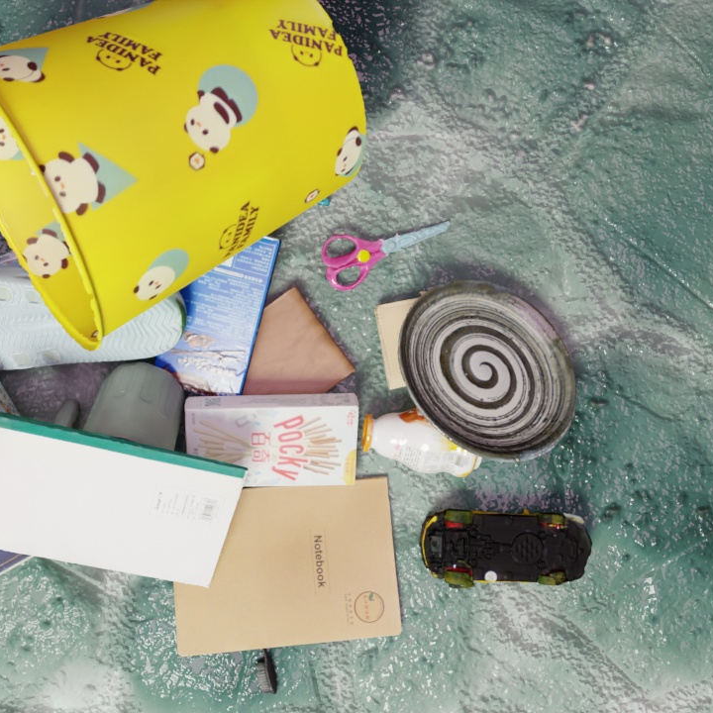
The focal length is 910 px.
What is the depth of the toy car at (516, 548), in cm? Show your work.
Edges: (419, 546), (591, 546)
Actual size across the line of sight: about 16.0 cm
Apparent size = 591 - 419 = 172 px
Distance from the camera = focal length * actual size / apparent size = 910 * 16.0 / 172 = 84.7 cm
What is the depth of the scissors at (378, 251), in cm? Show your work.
Edges: (323, 243), (447, 229)
Actual size across the line of sight: about 12.1 cm
Apparent size = sqrt((447 - 323)^2 + (243 - 229)^2) = 125 px
Distance from the camera = focal length * actual size / apparent size = 910 * 12.1 / 125 = 88.1 cm
